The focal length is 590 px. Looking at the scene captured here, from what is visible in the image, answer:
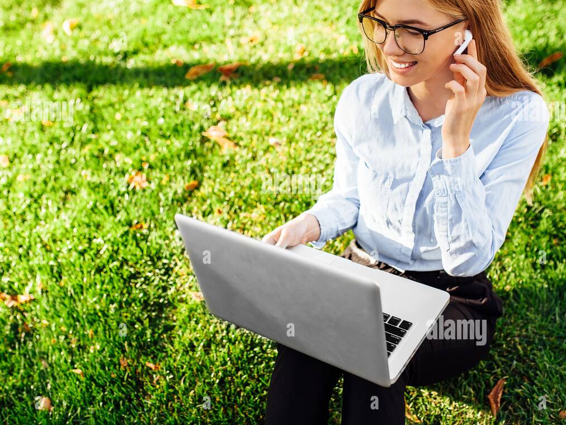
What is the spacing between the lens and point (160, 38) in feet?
16.5

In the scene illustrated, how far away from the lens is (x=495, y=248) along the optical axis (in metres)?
2.01

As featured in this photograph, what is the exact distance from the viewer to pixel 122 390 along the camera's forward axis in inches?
110

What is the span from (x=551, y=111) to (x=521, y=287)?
144cm

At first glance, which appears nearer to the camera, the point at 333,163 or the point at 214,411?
the point at 214,411

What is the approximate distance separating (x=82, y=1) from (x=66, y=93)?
1531mm

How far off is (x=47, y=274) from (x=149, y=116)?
1445 mm

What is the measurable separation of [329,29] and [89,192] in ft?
7.92

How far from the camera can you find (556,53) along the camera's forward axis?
424cm

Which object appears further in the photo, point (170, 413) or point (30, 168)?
point (30, 168)

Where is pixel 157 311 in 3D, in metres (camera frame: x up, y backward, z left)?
(-0.52, -3.16, 0.67)

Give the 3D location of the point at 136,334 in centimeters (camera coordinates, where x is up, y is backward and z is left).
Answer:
(-62, -301, 75)

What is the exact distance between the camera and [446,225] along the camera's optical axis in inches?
77.9

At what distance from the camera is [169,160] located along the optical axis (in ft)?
12.9

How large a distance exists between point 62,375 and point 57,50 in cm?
319

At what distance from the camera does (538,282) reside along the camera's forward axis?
306 cm

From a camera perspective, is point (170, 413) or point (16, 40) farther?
point (16, 40)

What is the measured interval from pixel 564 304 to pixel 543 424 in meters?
0.67

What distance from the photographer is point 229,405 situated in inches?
108

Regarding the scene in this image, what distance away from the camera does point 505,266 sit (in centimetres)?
317

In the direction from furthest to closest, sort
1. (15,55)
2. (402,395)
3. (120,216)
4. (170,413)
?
(15,55) → (120,216) → (170,413) → (402,395)

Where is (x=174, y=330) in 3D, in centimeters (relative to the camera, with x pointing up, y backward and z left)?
(-61, -306, 56)

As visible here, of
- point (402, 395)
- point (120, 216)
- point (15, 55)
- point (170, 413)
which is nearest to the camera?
point (402, 395)
